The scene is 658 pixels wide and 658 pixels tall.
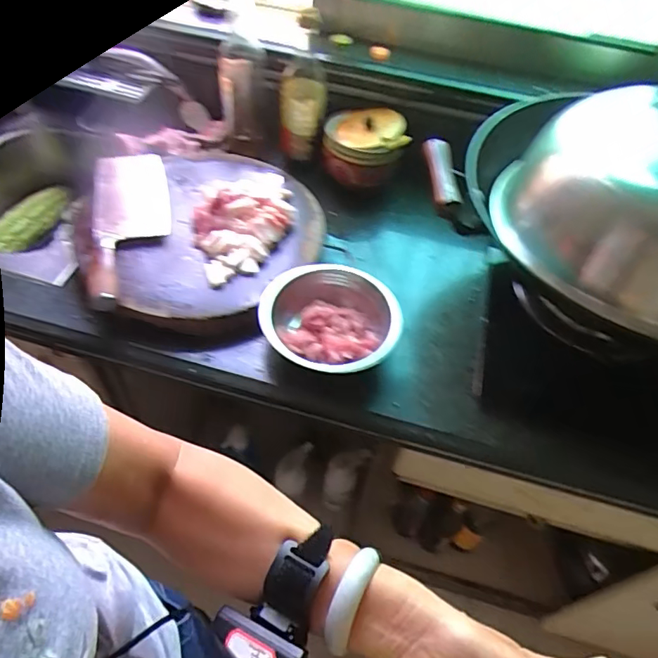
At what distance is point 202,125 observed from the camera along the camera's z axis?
939 mm

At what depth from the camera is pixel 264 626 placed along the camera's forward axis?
33.4cm

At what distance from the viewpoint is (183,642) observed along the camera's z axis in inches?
17.78

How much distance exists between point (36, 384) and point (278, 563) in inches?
7.45

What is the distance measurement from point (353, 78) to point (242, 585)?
2.452 ft

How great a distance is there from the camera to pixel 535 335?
71.4 centimetres

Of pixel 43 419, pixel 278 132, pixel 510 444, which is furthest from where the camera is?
pixel 278 132

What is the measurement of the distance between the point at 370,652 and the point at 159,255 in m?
0.55

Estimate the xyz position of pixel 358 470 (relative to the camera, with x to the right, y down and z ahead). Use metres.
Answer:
(0.066, 0.313, 1.127)

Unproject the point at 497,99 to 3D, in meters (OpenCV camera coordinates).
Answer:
(0.266, -0.362, 0.804)

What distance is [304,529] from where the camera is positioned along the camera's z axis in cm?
35.9

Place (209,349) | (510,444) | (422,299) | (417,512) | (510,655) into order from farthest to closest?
1. (417,512)
2. (422,299)
3. (209,349)
4. (510,444)
5. (510,655)

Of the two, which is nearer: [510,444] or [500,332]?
[510,444]

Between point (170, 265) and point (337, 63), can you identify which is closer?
point (170, 265)

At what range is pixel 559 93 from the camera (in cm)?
73.7

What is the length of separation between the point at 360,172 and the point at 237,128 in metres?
0.25

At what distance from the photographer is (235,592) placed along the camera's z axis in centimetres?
35.3

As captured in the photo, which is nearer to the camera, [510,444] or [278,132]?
[510,444]

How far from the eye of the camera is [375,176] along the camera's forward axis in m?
0.82

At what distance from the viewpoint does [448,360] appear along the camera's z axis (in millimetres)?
662

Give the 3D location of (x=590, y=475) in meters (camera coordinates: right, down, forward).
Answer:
(0.305, 0.171, 0.594)

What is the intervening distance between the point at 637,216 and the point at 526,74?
19.81 inches

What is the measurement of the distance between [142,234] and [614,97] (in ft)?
2.14
